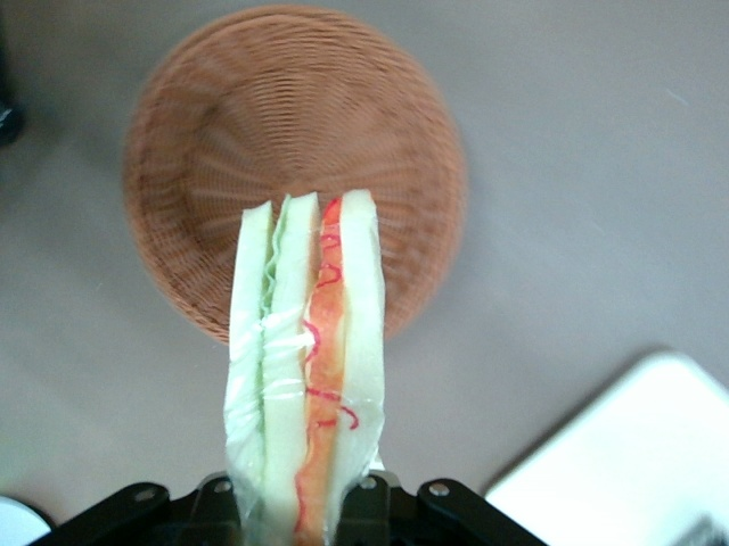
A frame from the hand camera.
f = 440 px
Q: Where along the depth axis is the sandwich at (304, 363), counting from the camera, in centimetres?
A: 11.7 cm
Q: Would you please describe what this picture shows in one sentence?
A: A black gripper holds a wrapped sandwich in front of a round brown woven basket on a grey surface, with a white object with a rounded corner at the lower right.
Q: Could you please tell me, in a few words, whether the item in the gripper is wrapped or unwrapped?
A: Wrapped in clear plastic
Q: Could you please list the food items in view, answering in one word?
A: Sandwich
